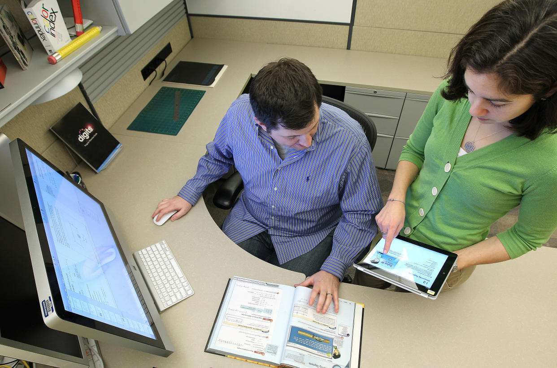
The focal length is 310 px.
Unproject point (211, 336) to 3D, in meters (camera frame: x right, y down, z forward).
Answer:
(-0.19, 0.44, 0.90)

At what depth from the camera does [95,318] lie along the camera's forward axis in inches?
25.2

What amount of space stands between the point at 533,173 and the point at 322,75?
141 cm

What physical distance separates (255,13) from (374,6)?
2.54ft

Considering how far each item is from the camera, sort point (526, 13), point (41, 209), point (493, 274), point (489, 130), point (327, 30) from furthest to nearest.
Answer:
point (327, 30), point (493, 274), point (489, 130), point (41, 209), point (526, 13)

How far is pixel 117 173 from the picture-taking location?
1.36 m

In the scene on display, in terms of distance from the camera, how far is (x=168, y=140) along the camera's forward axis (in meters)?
1.51

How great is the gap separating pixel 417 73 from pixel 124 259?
6.21 feet

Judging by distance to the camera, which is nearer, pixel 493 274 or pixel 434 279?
pixel 434 279

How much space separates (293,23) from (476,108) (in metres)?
1.70

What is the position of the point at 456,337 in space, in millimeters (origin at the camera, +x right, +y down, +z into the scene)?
(504, 435, 881)

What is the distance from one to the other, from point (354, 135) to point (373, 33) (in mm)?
1310

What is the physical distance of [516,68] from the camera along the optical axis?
1.93 feet

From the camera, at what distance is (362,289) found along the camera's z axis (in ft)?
3.26

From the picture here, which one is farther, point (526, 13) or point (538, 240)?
point (538, 240)

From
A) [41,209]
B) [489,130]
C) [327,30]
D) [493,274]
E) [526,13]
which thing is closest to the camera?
[526,13]

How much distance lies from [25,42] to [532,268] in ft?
5.98

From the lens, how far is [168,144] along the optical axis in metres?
1.49

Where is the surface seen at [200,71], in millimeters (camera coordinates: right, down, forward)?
(-496, -721, 1981)

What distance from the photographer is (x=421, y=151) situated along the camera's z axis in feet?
3.56

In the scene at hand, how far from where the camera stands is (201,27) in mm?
2238

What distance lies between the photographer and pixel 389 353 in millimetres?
857

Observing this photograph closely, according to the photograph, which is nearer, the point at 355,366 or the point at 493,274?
the point at 355,366
